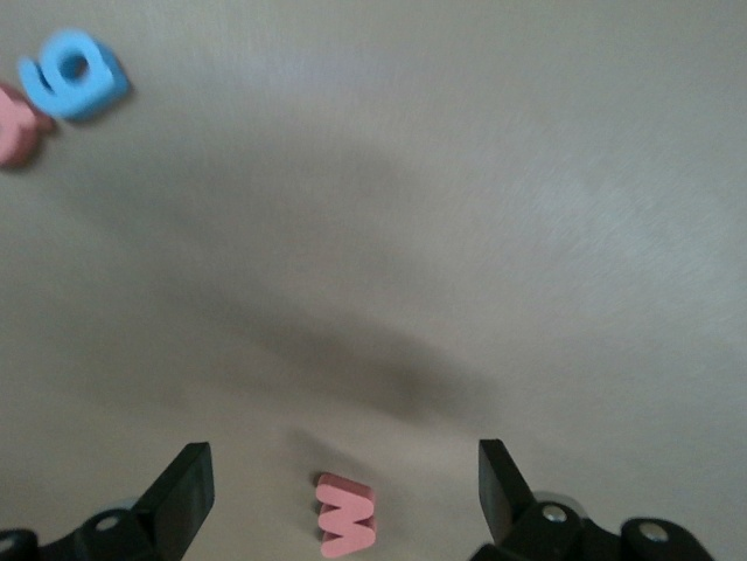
Set the gripper width for the blue letter at [76, 73]: how wide is it? No need to be exact. Reply in plain English.
=> Width-wise, the blue letter at [76, 73] comes in at 3 centimeters.
Estimate the distance from the camera to the blue letter at [76, 73]. No need to be exact. Reply in plain English.
=> The blue letter at [76, 73] is at a depth of 17 centimeters.
